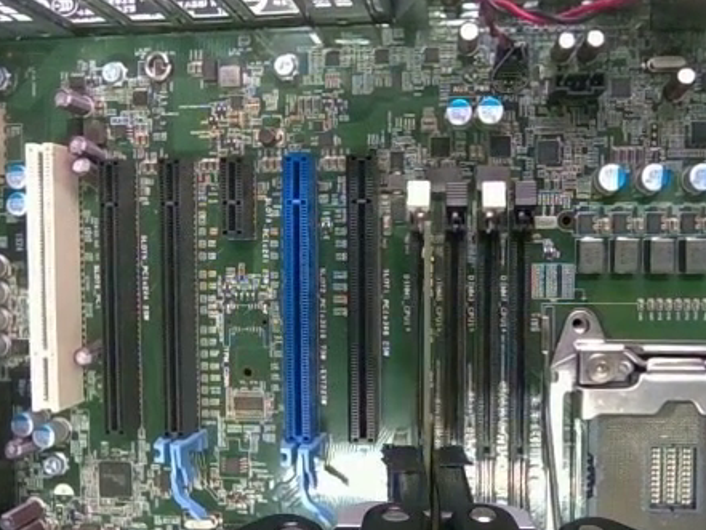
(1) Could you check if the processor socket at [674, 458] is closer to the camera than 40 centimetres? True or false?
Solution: True
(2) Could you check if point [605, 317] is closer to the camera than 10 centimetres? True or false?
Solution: False
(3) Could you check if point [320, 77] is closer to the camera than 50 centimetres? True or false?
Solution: True
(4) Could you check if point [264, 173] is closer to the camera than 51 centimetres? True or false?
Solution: True
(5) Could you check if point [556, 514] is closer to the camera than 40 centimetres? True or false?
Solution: True
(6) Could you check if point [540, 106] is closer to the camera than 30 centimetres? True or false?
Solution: True
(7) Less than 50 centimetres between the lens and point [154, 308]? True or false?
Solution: True
